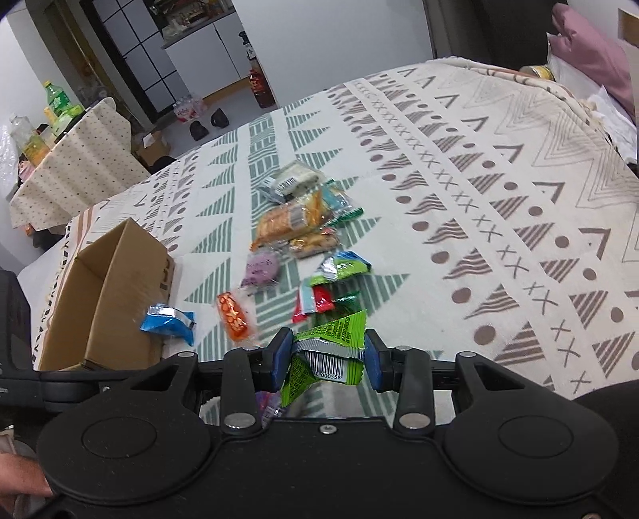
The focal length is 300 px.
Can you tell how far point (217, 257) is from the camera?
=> 369 mm
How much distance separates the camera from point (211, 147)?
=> 602 mm
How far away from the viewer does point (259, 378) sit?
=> 89 mm
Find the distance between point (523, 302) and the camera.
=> 205 mm
